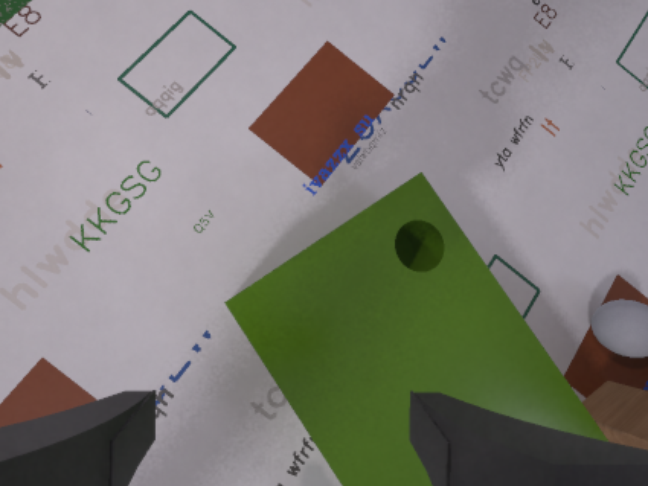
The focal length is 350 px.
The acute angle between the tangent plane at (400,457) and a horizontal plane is 0 degrees.
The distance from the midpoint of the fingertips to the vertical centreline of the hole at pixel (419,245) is 10.0 cm.
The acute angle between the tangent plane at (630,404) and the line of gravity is 0 degrees.
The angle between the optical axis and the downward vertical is 14 degrees.
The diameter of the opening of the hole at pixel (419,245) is 2.9 cm.
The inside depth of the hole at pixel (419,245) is 3.7 cm.
